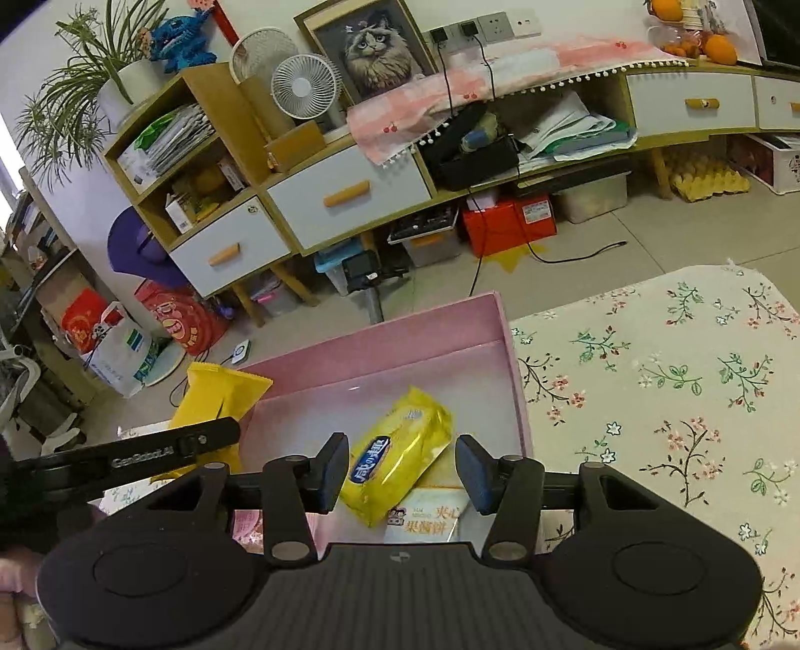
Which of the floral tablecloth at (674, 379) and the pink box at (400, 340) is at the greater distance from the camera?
the pink box
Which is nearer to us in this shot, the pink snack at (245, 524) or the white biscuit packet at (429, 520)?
the white biscuit packet
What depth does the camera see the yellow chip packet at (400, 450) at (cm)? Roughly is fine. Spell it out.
twenty-one centimetres
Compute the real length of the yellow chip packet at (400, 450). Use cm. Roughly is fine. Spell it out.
eight centimetres
